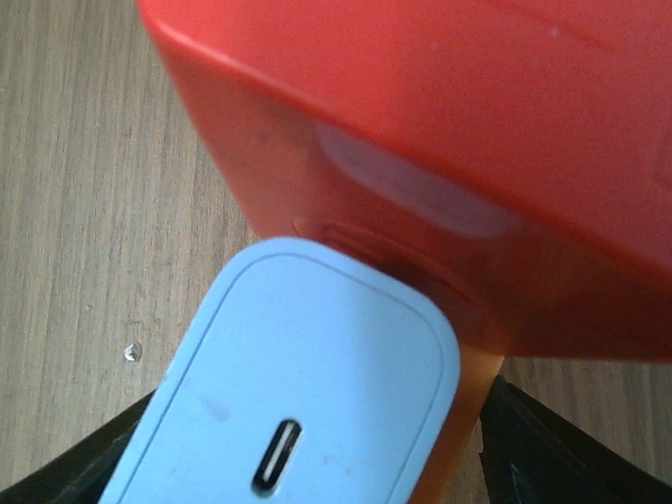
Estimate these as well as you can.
If you stretched a string from the surface at column 377, row 432 straight to the blue plug @ column 297, row 416, how long would it be? [cm]
1.0 centimetres.
Less than 4.2 centimetres from the camera: is that where the blue plug @ column 297, row 416 is? (Y/N)
N.
camera distance: the surface at column 561, row 377 less than the surface at column 377, row 432? (Y/N)
N.
Let me know whether the surface at column 84, row 422 is farther from the camera than 24 centimetres. (Y/N)
N.
Please tell me the depth of the surface at column 46, row 457 as seen from the camera. [cm]
11.4 centimetres.
I'd like the distance from the camera to the surface at column 7, row 36. [cm]
13.6 centimetres.
